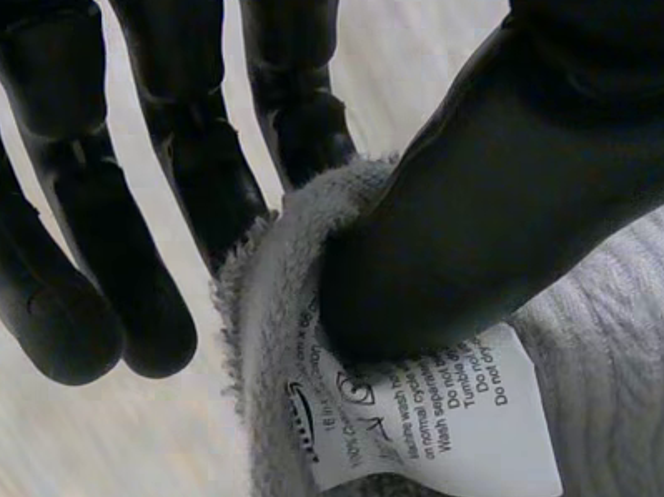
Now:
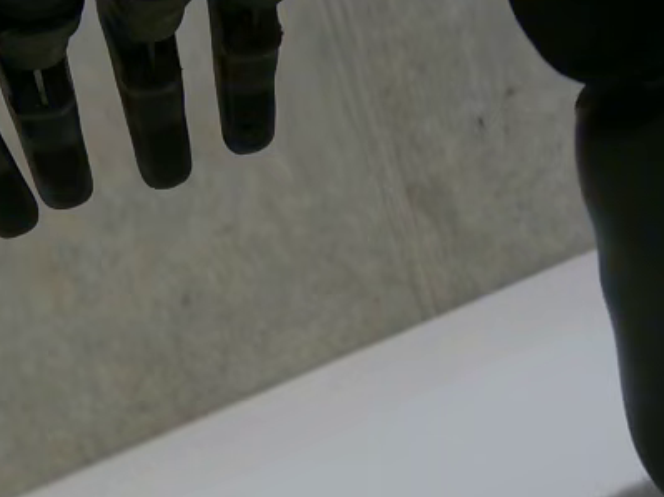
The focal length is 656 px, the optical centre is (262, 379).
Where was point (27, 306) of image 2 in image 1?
[173, 478]
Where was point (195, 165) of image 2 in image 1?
hidden
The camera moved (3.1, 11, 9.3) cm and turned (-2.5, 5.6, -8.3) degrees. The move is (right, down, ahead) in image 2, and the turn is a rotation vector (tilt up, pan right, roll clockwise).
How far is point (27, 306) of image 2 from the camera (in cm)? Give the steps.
Match in image 1: (173, 478)
Lens distortion: small
Corrected for the turn = (173, 478) rotated by (2.5, -5.6, 8.3) degrees = (96, 432)
Parallax in y = 432 - 306 = 126 px
Pixels from centre = 432 - 379 = 53 px
Depth = (focal length * move down - pixels from centre * move ahead) / parallax = (656 * 11 - 53 * 9.3) / 126 = (7216 - 492.9) / 126 = 6723.1 / 126 = 53.4 cm
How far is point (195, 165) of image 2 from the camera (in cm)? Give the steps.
Match in image 1: hidden, so can't triangulate
Depth ≈ 53.6 cm
